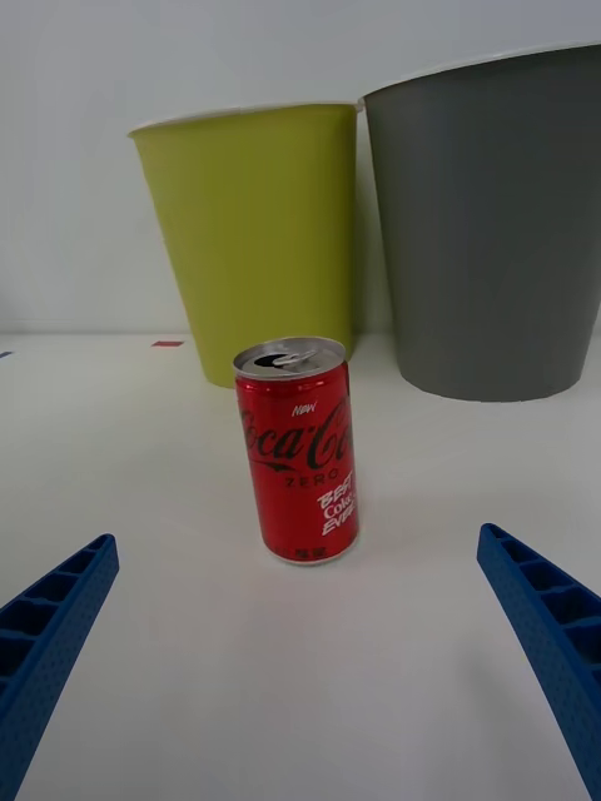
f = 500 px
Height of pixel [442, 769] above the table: 0.0cm
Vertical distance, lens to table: 17.4cm
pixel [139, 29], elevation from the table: 34.4cm
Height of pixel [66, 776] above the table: 0.0cm
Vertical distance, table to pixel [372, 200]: 14.8cm
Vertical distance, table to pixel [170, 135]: 21.7cm
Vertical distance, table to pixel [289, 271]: 10.6cm
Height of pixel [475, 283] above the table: 9.6cm
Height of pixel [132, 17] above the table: 35.6cm
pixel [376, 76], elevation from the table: 26.0cm
